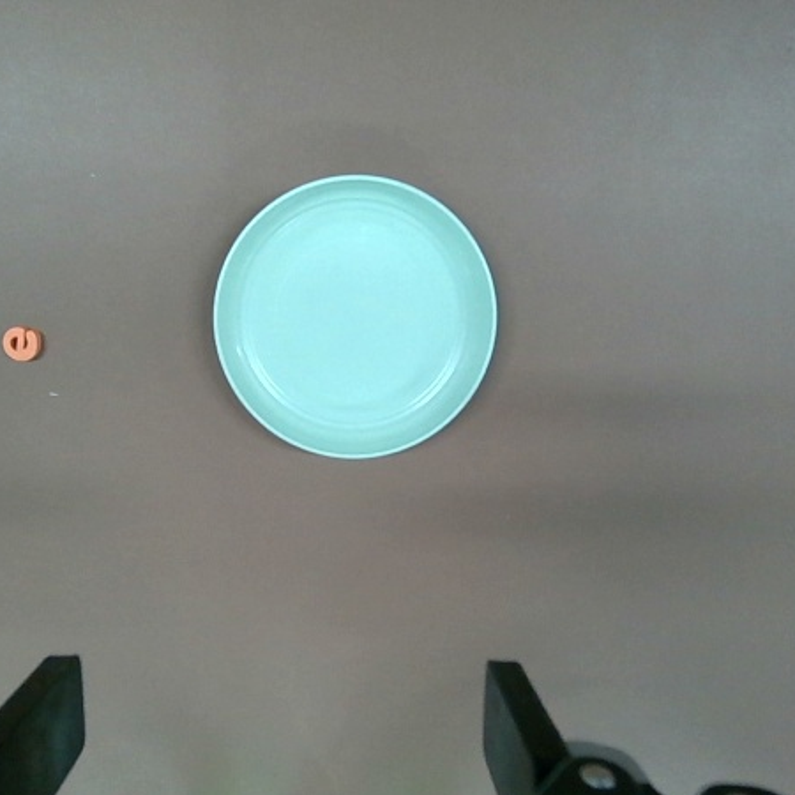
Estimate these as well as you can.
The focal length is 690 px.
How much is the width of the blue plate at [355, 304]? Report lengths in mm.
roughly 196 millimeters
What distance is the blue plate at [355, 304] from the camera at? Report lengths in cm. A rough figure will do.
roughly 49 centimeters
